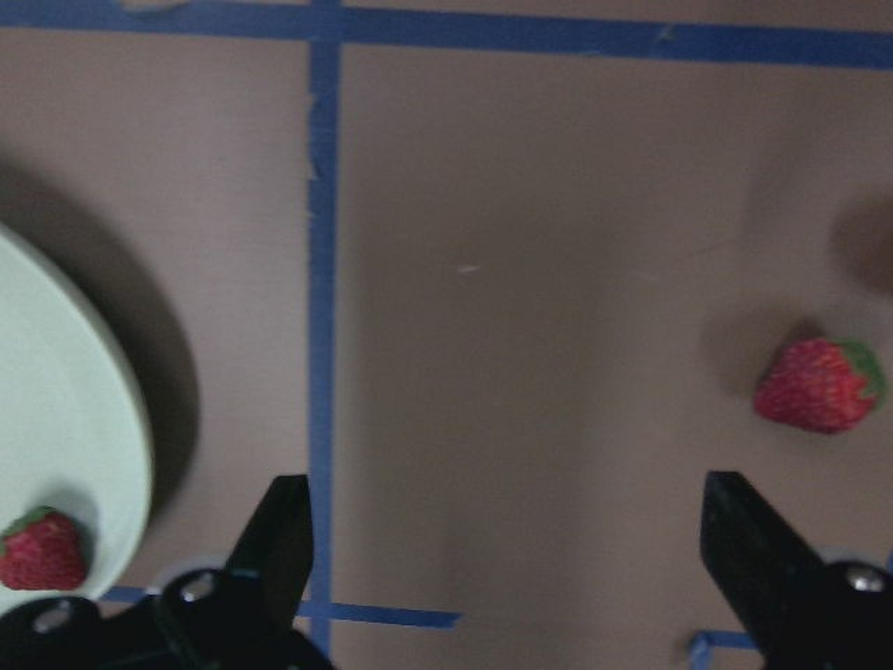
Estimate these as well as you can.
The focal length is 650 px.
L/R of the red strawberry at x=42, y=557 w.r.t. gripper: left
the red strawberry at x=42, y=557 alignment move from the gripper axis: left 17 cm, down 6 cm
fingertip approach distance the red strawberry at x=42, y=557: 7 cm
